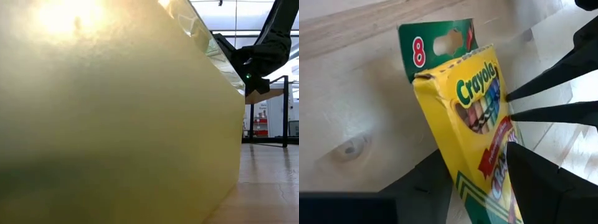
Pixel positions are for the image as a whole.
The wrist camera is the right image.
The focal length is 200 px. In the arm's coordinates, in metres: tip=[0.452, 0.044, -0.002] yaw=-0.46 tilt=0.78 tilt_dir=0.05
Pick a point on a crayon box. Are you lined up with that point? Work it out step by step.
Crayon box: pixel (468, 124)
Spot straight below the gripper: (482, 148)
Error right in the picture ≈ -0.023 m
Error up in the picture ≈ 0.014 m
Picture right, in the arm's axes = (cos(yaw), sin(yaw)) = (cos(-0.46), sin(-0.46)) = (0.896, -0.444)
Picture up, in the arm's axes = (-sin(yaw), cos(yaw)) = (0.444, 0.896)
Move = error right * picture right + error up * picture up = -0.023 * (0.896, -0.444) + 0.014 * (0.444, 0.896) = (-0.014, 0.023) m
New position = tip + move = (0.452, 0.044) + (-0.014, 0.023) = (0.438, 0.067) m
Distance to move = sqrt((-0.014)^2 + 0.023^2) = 0.027 m
Lined up (within 0.02 m)? 0.027 >= 0.02, so no
